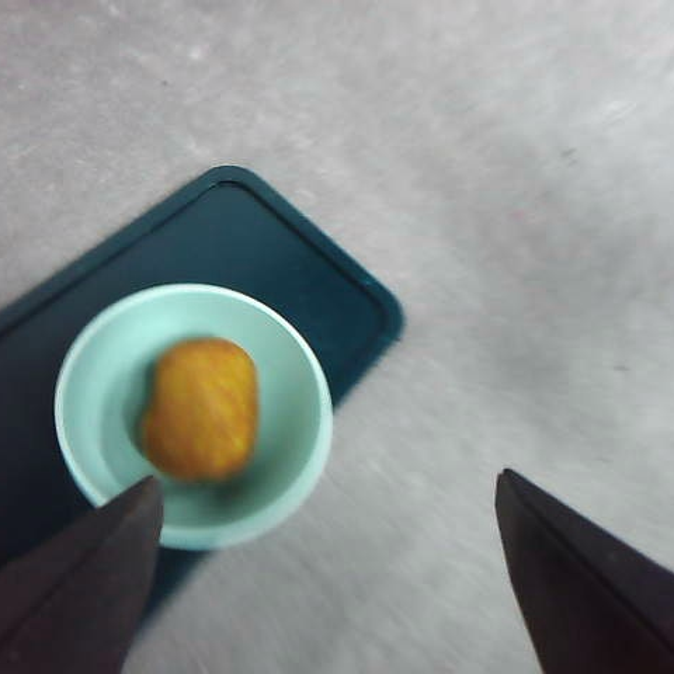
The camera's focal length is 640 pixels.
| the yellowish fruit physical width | 2.2 inches |
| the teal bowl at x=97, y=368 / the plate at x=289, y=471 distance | 4.1 inches |
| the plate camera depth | 12.0 inches |
